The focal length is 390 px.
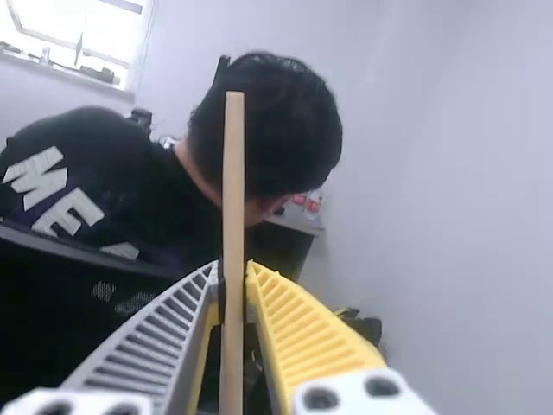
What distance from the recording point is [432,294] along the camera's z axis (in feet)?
3.63

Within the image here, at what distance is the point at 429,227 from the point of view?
1.18m

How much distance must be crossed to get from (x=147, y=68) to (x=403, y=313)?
163.5 cm

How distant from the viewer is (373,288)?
4.556 feet

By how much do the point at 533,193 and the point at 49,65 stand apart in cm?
222.7

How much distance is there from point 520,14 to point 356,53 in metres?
0.93

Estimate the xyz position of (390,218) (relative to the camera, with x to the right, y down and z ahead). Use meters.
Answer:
(0.437, 0.059, 1.396)

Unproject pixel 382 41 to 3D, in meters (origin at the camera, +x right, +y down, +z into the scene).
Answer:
(0.531, -0.735, 1.815)

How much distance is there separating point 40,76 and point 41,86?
4.9 cm

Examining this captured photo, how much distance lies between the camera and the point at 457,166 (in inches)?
44.57

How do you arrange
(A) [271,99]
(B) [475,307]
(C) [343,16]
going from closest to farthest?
(A) [271,99]
(B) [475,307]
(C) [343,16]

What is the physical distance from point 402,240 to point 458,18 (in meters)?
0.76

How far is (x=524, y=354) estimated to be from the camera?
2.636 ft

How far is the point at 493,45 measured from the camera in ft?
3.64

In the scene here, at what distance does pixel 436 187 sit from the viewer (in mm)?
1196

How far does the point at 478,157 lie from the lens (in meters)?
1.06

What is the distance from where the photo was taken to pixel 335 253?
1733 millimetres

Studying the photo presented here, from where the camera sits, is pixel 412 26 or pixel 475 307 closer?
pixel 475 307

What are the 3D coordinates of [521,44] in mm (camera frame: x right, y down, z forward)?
(655, -405, 1010)

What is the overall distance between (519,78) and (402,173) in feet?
1.57

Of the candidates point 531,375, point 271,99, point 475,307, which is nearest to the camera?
point 271,99

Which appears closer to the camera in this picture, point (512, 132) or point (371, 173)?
point (512, 132)

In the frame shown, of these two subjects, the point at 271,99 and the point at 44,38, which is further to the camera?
the point at 44,38
